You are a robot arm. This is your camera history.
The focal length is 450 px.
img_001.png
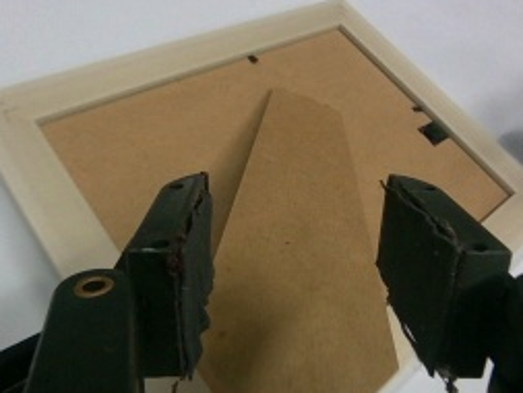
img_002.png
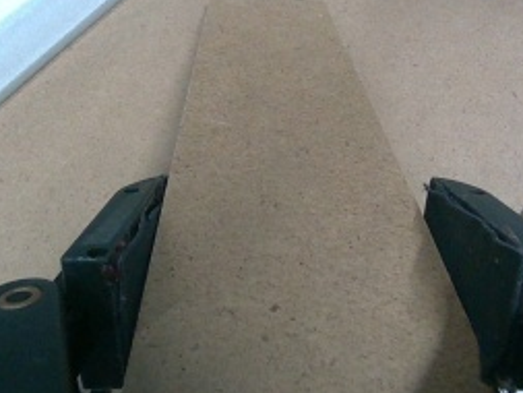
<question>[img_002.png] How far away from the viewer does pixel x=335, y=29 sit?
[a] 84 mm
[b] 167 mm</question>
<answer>[b]</answer>
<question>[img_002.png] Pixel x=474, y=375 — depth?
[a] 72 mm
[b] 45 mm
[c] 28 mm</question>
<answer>[a]</answer>
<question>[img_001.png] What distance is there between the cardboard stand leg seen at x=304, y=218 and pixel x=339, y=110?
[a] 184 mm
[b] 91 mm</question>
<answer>[b]</answer>
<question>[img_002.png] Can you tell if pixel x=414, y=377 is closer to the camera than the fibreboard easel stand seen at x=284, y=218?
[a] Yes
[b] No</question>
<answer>[a]</answer>
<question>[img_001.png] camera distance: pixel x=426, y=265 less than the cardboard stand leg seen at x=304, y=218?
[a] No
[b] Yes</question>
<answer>[b]</answer>
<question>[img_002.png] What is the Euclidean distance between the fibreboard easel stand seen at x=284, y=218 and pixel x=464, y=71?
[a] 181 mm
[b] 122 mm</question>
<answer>[b]</answer>
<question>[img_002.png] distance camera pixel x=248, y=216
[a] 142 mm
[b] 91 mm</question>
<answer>[b]</answer>
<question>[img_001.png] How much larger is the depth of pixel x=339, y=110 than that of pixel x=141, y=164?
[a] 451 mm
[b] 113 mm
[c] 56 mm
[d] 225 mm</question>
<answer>[c]</answer>
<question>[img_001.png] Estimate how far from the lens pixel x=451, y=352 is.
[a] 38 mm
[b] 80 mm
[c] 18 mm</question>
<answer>[b]</answer>
